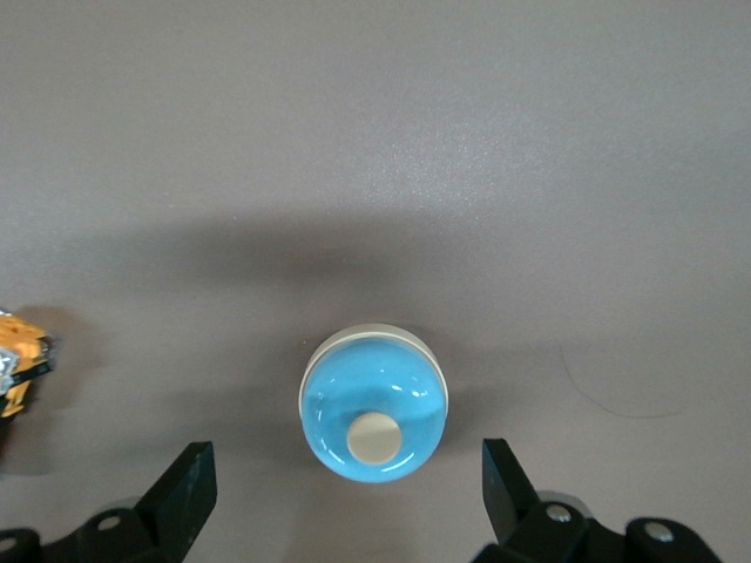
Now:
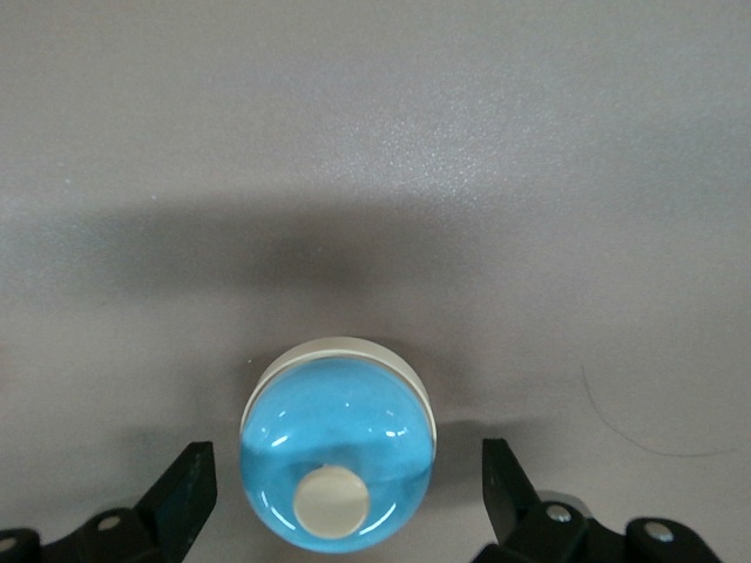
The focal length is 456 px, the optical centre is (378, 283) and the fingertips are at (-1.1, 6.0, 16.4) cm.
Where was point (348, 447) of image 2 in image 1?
[385, 401]
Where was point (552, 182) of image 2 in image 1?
[535, 205]
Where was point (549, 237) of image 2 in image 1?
[534, 247]
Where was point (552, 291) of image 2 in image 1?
[536, 288]
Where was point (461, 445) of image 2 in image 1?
[466, 407]
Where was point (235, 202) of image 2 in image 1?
[295, 221]
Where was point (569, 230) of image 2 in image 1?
[549, 241]
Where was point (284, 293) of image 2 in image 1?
[332, 290]
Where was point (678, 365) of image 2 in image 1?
[637, 345]
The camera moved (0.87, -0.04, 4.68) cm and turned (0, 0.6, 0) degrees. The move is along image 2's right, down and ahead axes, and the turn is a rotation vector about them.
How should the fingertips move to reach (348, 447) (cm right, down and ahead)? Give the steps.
In image 1: (385, 401)
Lens distortion: small
With the camera's turn undone = (385, 401) rotated by (0, -0.6, 0) degrees = (380, 401)
Disparity in y = 401 − 447 = -46 px
Pixels from centre = 401 − 283 = 118 px
Depth = (focal length × move down − pixels from centre × move ahead) ÷ disparity = (456 × (-0.04) − 118 × 4.68) ÷ (-46) = (-18.24 − 552.24) ÷ (-46) = -570.48 ÷ (-46) = 12.4 cm
Right of the camera = (x − centre x) × depth ÷ focal length = (348 − 378) × 12.4 ÷ 456 = -0.8 cm
Down from the camera = (y − centre y) × depth ÷ focal length = (447 − 283) × 12.4 ÷ 456 = 4.5 cm
From the fingertips = (right, down, depth) − fingertips = (-0.8, 4.5, 12.4) − (-1.1, 6.0, 16.4) = (0.3, -1.5, -4.0) cm
If I closed now, would that point be between the fingertips? no
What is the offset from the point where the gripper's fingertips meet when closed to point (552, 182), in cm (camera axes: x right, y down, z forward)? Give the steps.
In image 1: (535, 205)
Lens distortion: small
With the camera's turn undone = (535, 205) rotated by (0, -0.6, 0) degrees = (530, 205)
Disparity in y = 205 − 182 = 23 px
Pixels from centre = 205 − 283 = -78 px
Depth = (focal length × move down − pixels from centre × move ahead) ÷ disparity = (456 × (-0.04) − (-78) × 4.68) ÷ 23 = (-18.24 − (-365.04)) ÷ 23 = 346.8 ÷ 23 = 15.1 cm
Right of the camera = (x − centre x) × depth ÷ focal length = (552 − 378) × 15.1 ÷ 456 = 5.8 cm
Down from the camera = (y − centre y) × depth ÷ focal length = (182 − 283) × 15.1 ÷ 456 = -3.3 cm
From the fingertips = (right, down, depth) − fingertips = (5.8, -3.3, 15.1) − (-1.1, 6.0, 16.4) = (6.9, -9.3, -1.3) cm
If I closed now, would that point be between the fingertips? no
